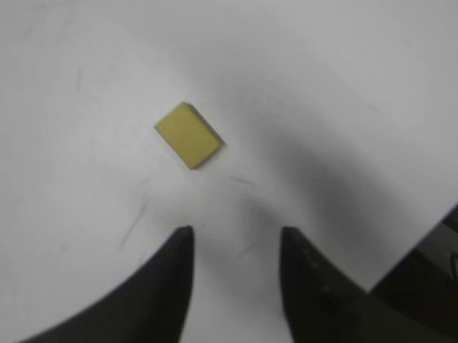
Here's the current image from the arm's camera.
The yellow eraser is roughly 3 centimeters across.
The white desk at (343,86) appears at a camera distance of 20 centimeters.
